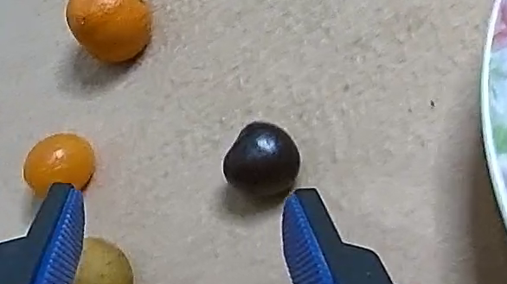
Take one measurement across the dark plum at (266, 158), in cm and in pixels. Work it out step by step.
Real size ≈ 2.3 cm
Edge pixels: (243, 194), (285, 131)
Size in the image = √((285 - 243)² + (194 - 131)²) = 76 px
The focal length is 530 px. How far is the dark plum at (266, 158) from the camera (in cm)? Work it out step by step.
Distance = focal length · real size / size in the image = 530 · 2.3 / 76 = 16.0 cm
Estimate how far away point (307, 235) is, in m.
0.103
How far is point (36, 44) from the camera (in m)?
0.260
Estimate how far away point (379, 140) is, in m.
0.158
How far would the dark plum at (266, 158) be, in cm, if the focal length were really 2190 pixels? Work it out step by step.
Distance = focal length · real size / size in the image = 2190 · 2.3 / 76 = 66.3 cm
